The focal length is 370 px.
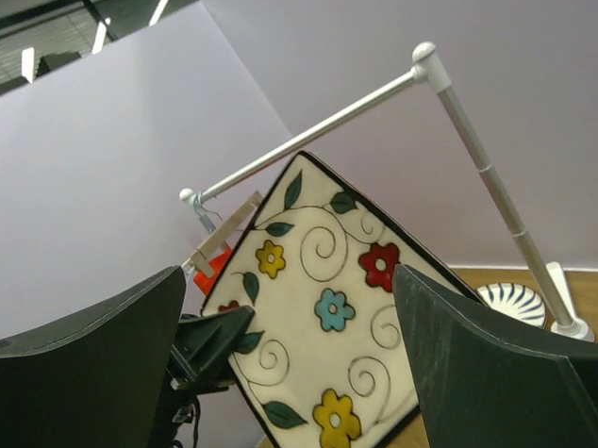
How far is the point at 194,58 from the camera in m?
0.94

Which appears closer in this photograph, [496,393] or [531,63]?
[496,393]

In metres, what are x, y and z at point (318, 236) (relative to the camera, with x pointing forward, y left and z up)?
(0.309, -0.016, -0.010)

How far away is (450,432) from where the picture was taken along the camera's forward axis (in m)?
0.09

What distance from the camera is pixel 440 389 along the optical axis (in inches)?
3.90

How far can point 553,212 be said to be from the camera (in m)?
0.73

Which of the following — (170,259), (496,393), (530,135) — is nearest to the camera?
(496,393)

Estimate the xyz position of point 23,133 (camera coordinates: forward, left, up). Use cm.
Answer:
(72.4, 54.2, 17.8)

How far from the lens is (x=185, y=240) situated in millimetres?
881

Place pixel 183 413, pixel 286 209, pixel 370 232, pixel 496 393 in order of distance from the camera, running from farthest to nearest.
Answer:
pixel 183 413 > pixel 286 209 > pixel 370 232 > pixel 496 393

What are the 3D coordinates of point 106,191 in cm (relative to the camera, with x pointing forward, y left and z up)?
(79.6, 41.6, 6.9)

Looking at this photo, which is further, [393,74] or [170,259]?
[170,259]

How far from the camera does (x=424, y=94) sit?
0.75 metres

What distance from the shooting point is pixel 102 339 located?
0.09m

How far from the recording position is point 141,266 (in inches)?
32.25

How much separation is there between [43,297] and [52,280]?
1.36 inches

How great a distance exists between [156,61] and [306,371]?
0.85 meters

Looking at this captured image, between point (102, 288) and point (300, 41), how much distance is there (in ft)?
2.30

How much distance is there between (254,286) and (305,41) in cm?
69.5

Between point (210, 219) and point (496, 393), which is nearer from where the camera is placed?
point (496, 393)

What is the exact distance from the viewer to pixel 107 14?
2.81 metres

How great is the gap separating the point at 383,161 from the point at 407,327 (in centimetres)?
85.0

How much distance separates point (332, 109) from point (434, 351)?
2.910ft
